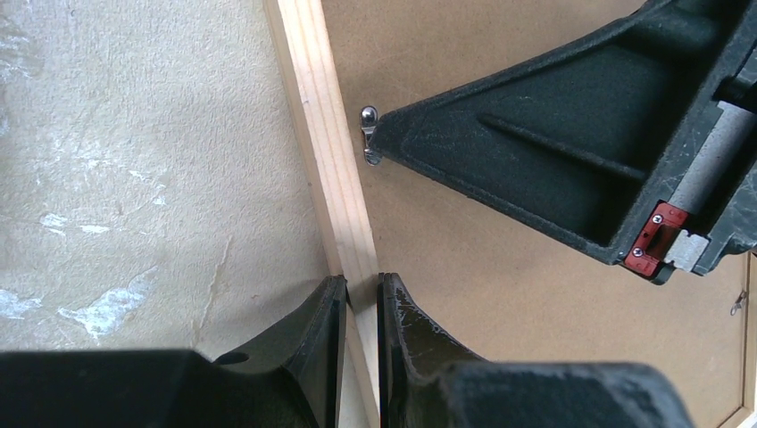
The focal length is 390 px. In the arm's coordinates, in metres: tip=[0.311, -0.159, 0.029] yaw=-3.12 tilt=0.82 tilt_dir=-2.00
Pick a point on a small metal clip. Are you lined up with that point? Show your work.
Small metal clip: at (734, 308)
Spot straight below the gripper: (363, 281)
Gap right in the image ~ 0.323 m
Gap up in the image ~ -0.062 m
Image right, in the arm's axes = (cos(yaw), sin(yaw)) = (cos(-3.12), sin(-3.12)) = (-1.000, -0.022)
Image up, in the arm's axes = (-sin(yaw), cos(yaw)) = (0.022, -1.000)
Move = gap right * image right + gap up * image up = 0.323 * (-1.000, -0.022) + (-0.062) * (0.022, -1.000) = (-0.324, 0.055) m
New position = tip + move = (0.311, -0.159) + (-0.324, 0.055) = (-0.013, -0.104) m
Distance to move = sqrt((-0.324)**2 + 0.055**2) = 0.329 m
Lined up (within 0.02 m)? 0.329 >= 0.02, so no
